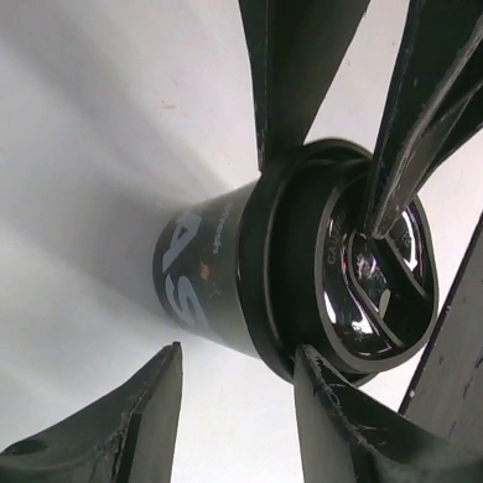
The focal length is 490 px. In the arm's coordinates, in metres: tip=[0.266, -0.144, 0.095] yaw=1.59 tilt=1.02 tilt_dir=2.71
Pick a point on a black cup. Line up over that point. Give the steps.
Black cup: pixel (264, 271)
Going straight down, the gripper lands at: (120, 338)
Gap right in the image ≈ 0.007 m
Gap up in the image ≈ 0.027 m
Image right, in the arm's axes = (cos(yaw), sin(yaw)) = (cos(1.59), sin(1.59)) = (-0.019, 1.000)
Image up, in the arm's axes = (-sin(yaw), cos(yaw)) = (-1.000, -0.019)
Move = gap right * image right + gap up * image up = 0.007 * (-0.019, 1.000) + 0.027 * (-1.000, -0.019) = (-0.027, 0.006) m
New position = tip + move = (0.266, -0.144) + (-0.027, 0.006) = (0.239, -0.138) m
Distance to move = sqrt((-0.027)^2 + 0.006^2) = 0.028 m
Lined up to begin with (within 0.02 m)? 0.028 >= 0.02, so no
